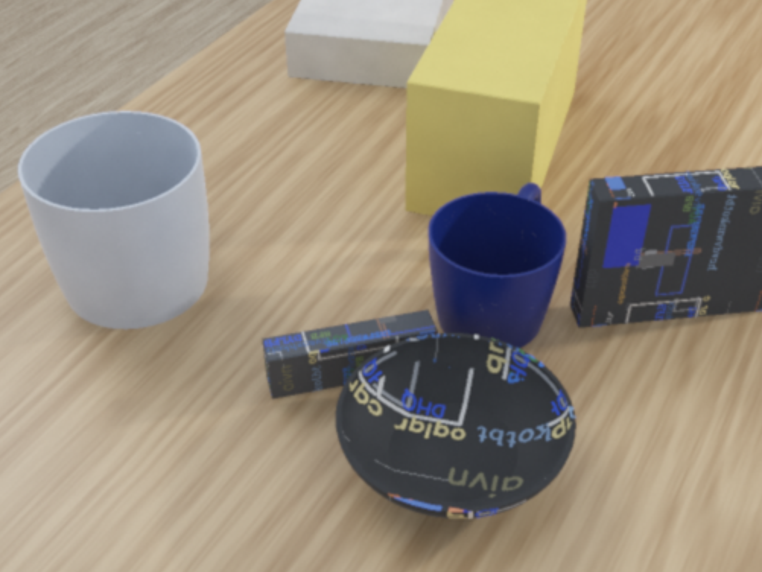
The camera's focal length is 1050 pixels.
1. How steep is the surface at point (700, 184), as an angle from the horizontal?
Around 2°
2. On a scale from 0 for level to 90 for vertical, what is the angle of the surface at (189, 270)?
Around 84°
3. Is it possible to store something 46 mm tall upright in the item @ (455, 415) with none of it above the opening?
No
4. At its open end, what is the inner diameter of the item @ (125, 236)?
Around 91 mm
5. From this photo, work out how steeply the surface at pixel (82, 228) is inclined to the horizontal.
Around 90°
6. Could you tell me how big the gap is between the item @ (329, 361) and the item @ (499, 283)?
Around 10 mm
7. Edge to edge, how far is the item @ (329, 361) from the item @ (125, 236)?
Around 68 mm
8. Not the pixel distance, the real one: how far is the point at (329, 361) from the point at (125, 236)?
Around 122 mm
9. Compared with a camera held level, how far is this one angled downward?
Around 40°
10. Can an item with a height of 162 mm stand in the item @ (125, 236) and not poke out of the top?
No
